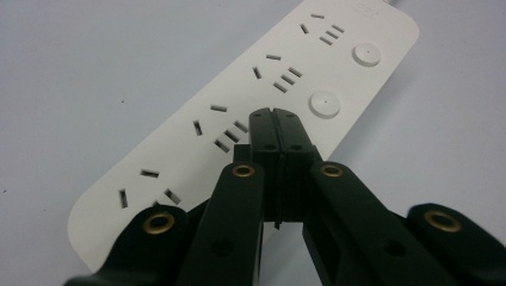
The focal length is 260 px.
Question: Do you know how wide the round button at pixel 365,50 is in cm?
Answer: 1.5 cm.

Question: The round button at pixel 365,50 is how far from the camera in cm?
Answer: 13.9 cm.

